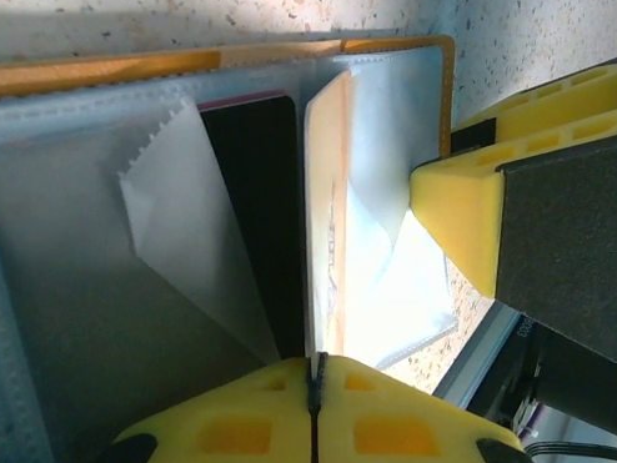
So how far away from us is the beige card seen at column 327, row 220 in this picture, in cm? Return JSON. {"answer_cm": 11.4}
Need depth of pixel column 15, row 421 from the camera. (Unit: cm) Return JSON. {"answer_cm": 7.2}
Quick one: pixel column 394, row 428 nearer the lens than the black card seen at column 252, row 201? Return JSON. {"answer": true}
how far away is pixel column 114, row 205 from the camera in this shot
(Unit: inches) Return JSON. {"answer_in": 3.0}
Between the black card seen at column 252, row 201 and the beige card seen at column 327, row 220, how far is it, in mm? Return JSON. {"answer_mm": 22}
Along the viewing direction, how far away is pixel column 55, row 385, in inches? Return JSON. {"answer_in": 3.0}
